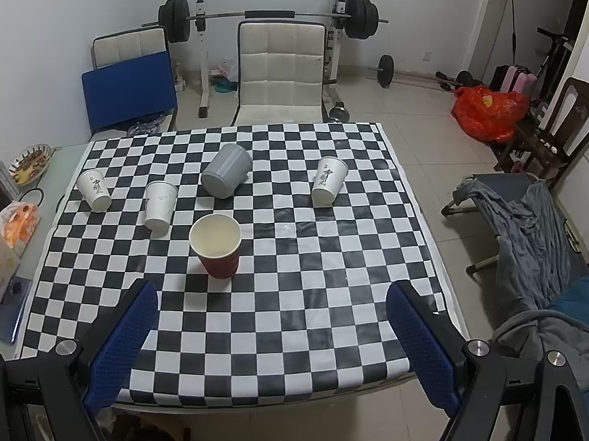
Q: How long does the grey cup near (221, 176) measure from end to end (m)?
A: 0.129
Q: Is the width of the grey cup near (221, 176) above 0.18 metres? Yes or no?
A: No
Q: i need the depth for the grey cup near (221, 176)
(in m)
A: 0.665
Q: What's the depth to the checkered cloth (m)?
A: 0.524
Q: From the white paper cup near (330, 174), how far is the grey cup near (221, 176) (m)?
A: 0.241
